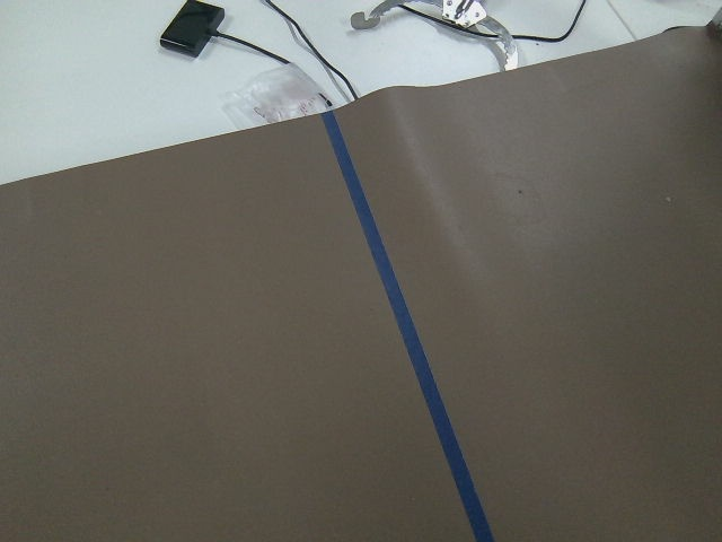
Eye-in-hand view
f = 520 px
In this picture, how far from the camera is the surface at (340, 517)?
Answer:
About 30.6 centimetres
Please determine whether the surface at (327, 374) is closer to the camera than the surface at (600, 167). Reply YES or NO.
Answer:
YES
What's the 3D distance the surface at (600, 167) to the surface at (288, 386)?
Answer:
About 29.4 centimetres
What depth does the camera see the surface at (461, 407) at?
Answer:
About 33.4 centimetres
How much distance separates the camera from the surface at (130, 357)?
Answer:
About 34.2 centimetres
